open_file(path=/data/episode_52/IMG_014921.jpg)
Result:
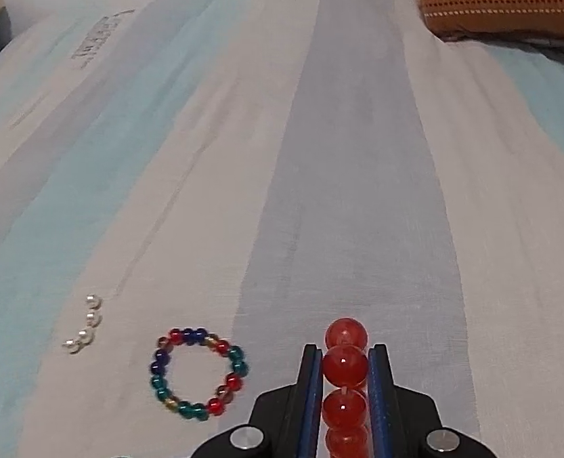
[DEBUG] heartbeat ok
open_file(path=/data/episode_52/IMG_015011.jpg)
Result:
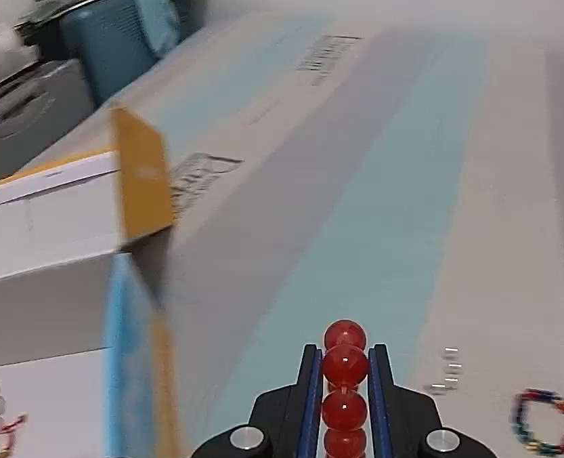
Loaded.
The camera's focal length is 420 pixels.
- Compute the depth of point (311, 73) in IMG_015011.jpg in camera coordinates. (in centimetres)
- 90.7cm.
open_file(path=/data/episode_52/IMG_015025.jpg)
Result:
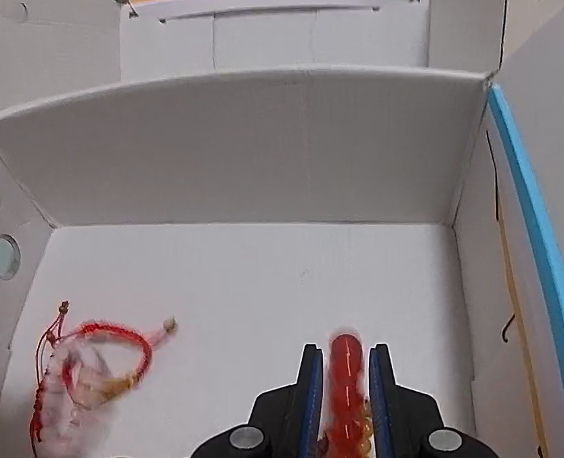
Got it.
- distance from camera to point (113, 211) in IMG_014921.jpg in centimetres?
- 38.7cm.
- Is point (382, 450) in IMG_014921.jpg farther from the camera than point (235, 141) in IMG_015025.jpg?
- No.
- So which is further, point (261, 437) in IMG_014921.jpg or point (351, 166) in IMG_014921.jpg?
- Point (351, 166) in IMG_014921.jpg.
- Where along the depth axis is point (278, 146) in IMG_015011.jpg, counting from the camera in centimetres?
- 68.1cm.
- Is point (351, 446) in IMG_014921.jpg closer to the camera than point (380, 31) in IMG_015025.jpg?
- Yes.
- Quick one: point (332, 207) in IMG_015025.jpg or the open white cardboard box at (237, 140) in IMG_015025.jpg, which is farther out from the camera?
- Point (332, 207) in IMG_015025.jpg.
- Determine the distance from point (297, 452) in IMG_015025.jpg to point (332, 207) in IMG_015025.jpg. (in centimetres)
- 21.5cm.
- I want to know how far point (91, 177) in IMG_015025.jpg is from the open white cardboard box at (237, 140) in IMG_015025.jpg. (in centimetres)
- 11.8cm.
